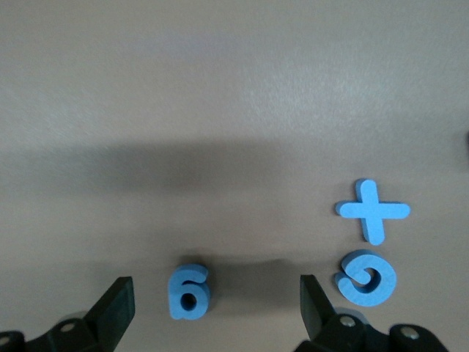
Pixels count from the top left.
Assuming the lens faces north, is the small blue toy letter seen at x=187, y=289 east or west of the blue cross seen at x=367, y=209?
west

A mislabeled point sits on the small blue toy letter seen at x=187, y=289 although it was supposed to mark the blue cross seen at x=367, y=209. Is the mistake an offset to the right or left?
left

